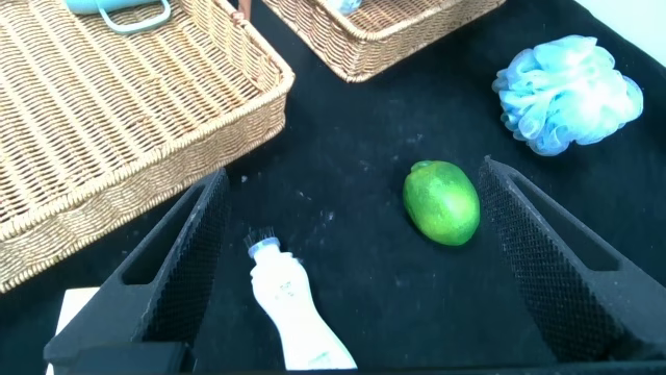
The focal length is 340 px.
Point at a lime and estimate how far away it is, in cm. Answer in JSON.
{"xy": [440, 197], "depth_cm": 29.1}
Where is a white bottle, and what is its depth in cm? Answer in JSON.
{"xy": [313, 348], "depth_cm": 23.4}
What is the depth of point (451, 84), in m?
0.444
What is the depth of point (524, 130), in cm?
38.3
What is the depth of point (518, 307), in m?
0.315
